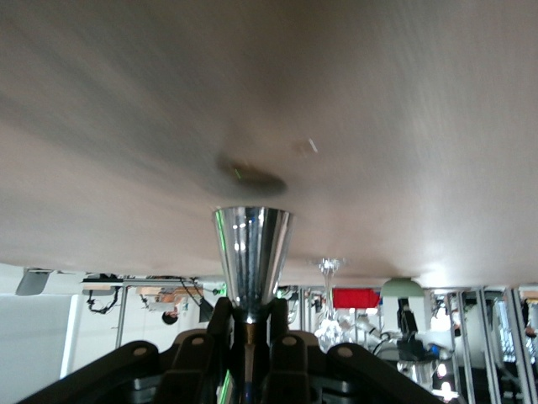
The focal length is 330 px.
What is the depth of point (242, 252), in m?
0.147
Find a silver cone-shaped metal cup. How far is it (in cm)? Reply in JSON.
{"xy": [255, 235], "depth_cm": 14.7}
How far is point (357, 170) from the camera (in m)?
0.135
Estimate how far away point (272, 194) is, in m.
0.170
